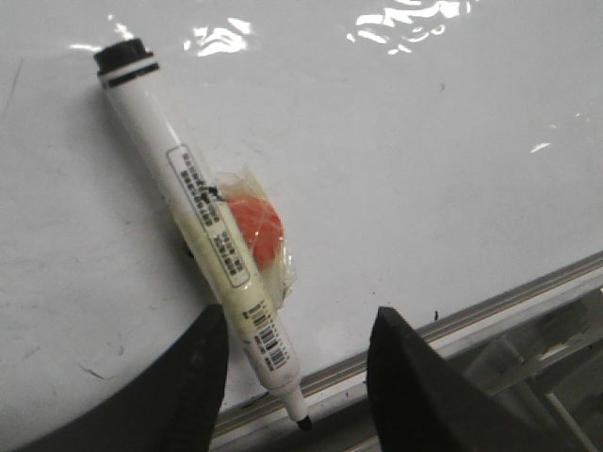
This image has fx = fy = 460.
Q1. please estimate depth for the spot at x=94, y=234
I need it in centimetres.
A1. 14.2 centimetres.

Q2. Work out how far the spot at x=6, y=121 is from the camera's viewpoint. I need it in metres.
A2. 0.126 metres.

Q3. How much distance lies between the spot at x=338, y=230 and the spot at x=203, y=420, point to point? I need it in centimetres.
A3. 10.4 centimetres.

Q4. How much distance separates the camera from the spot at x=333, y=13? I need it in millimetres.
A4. 156 millimetres.

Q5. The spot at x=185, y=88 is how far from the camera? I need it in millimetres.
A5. 143 millimetres.

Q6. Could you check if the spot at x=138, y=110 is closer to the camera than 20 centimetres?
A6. Yes.

